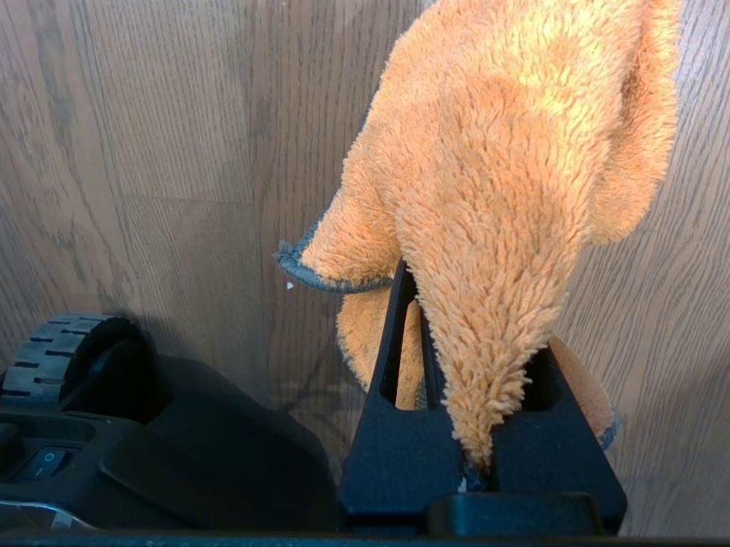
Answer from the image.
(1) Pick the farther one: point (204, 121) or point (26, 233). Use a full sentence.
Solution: Comparing point (26, 233) and point (204, 121), the more distant object is point (26, 233).
